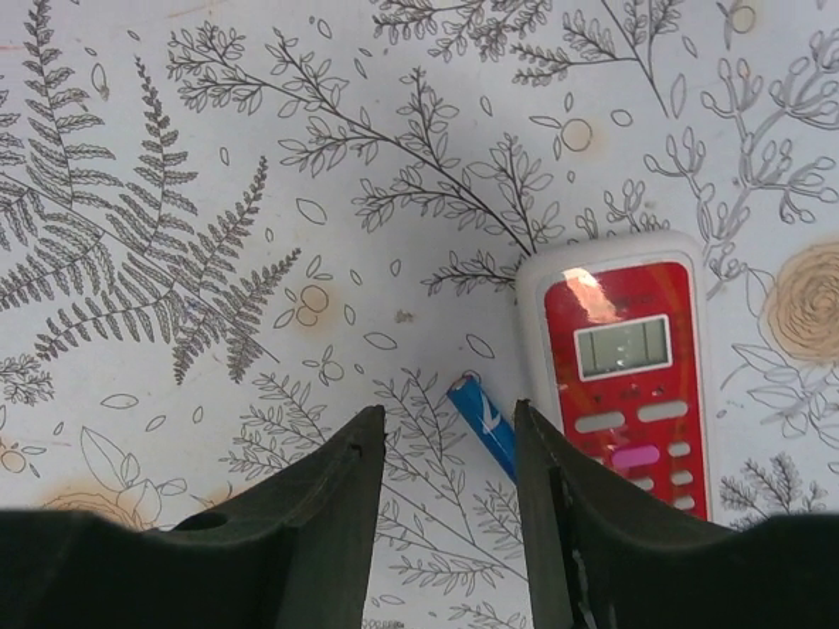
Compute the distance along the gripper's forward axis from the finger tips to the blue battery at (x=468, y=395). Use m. ~0.019 metres
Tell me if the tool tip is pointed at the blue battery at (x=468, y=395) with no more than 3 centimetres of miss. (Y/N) Y
